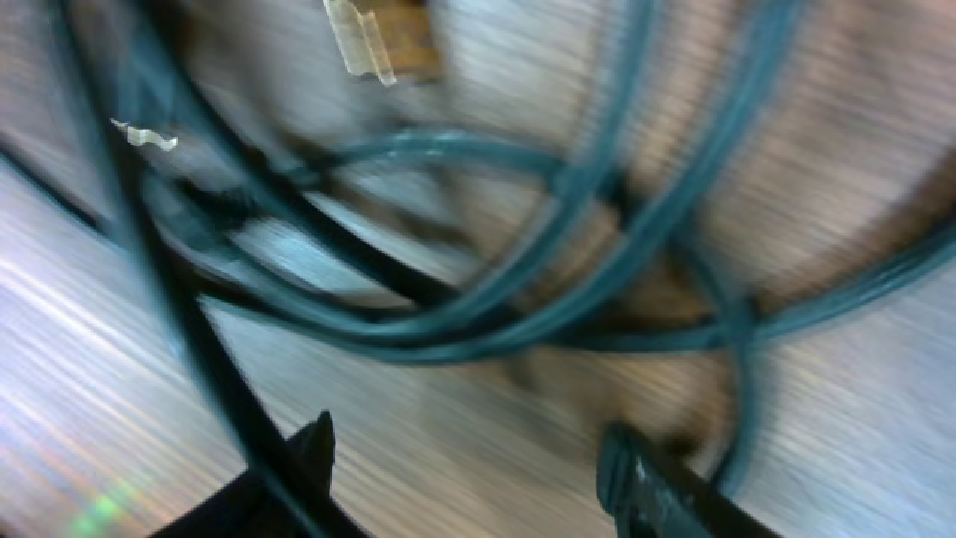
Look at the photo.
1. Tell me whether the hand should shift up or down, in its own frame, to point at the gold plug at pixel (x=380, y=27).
up
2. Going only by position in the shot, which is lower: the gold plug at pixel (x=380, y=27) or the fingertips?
the fingertips
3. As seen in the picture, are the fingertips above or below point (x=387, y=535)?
above
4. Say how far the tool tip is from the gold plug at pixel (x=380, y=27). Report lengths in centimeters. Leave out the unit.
8
